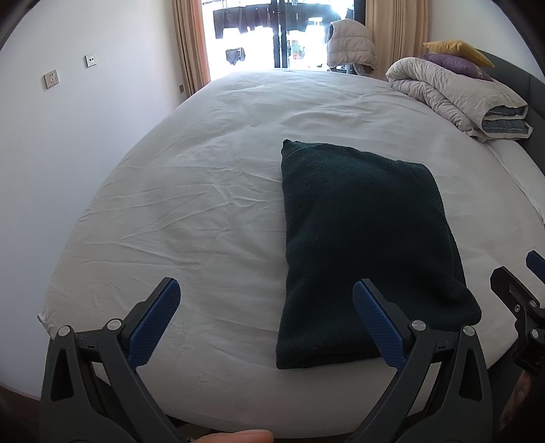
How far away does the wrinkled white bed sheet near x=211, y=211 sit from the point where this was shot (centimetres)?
24.3 cm
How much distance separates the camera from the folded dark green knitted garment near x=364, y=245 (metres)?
0.167 m
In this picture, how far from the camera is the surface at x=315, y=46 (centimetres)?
251.1 cm
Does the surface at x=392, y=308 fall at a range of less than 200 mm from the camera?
yes
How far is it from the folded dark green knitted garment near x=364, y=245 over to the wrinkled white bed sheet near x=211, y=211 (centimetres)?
17.0 cm
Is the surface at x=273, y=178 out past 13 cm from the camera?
yes
